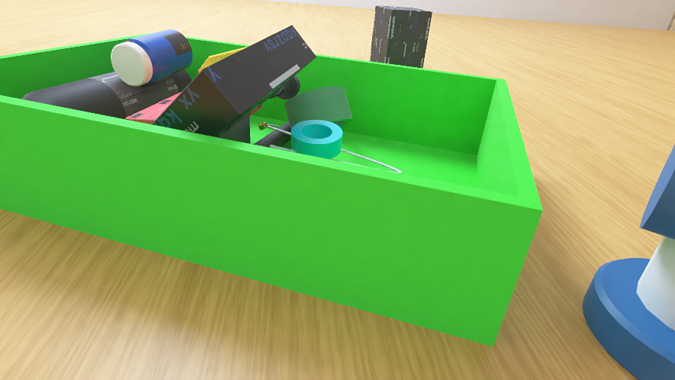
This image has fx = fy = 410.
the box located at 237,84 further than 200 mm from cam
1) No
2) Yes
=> 2
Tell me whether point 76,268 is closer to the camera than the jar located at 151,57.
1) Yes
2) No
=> 1
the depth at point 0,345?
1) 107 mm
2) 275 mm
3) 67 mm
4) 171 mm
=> 2
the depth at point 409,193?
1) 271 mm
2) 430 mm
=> 1
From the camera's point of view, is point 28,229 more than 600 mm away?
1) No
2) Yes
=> 1
